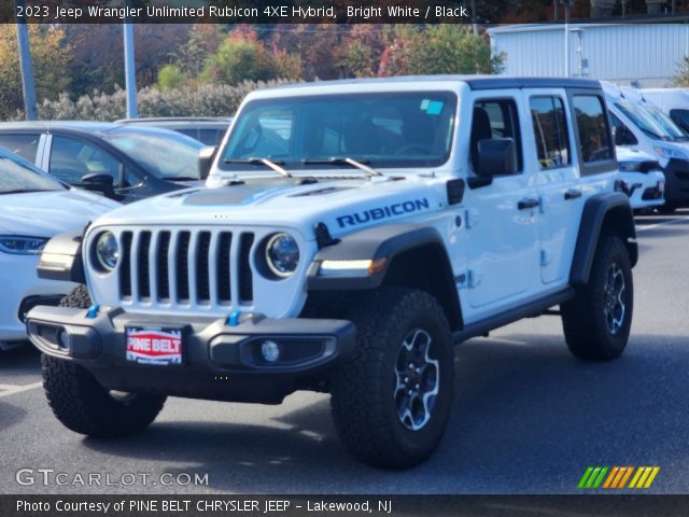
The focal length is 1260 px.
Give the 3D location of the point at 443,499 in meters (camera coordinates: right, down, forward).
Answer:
(0.44, 1.07, 5.64)

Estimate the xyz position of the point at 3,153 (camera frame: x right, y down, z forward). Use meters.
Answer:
(-2.74, -0.84, 10.16)

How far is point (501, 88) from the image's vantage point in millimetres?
7652

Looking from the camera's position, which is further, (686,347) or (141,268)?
(686,347)

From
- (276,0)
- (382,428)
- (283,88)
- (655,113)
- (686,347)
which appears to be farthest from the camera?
(276,0)

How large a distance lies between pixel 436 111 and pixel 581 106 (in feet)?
6.48

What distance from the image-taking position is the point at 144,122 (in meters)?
16.3

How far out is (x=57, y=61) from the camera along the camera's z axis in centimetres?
5081

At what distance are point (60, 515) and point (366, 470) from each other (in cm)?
146

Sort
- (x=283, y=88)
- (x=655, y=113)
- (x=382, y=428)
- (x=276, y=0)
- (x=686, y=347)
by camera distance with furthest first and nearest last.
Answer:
(x=276, y=0), (x=655, y=113), (x=686, y=347), (x=283, y=88), (x=382, y=428)

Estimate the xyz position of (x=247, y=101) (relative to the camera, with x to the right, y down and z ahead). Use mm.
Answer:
(-605, -973, 7848)

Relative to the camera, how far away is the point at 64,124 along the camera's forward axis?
39.2 ft

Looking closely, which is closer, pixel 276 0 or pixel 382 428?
pixel 382 428

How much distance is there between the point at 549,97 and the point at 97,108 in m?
29.2

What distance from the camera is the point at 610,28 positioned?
44.9 meters

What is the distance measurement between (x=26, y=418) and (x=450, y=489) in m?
2.80

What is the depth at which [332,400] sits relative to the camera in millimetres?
5848

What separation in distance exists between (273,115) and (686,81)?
34.5 metres

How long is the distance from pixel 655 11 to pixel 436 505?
5640 cm

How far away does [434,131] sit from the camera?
283 inches

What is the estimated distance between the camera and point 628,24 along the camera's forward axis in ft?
149

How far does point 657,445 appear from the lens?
6469mm

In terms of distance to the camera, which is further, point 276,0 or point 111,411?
point 276,0
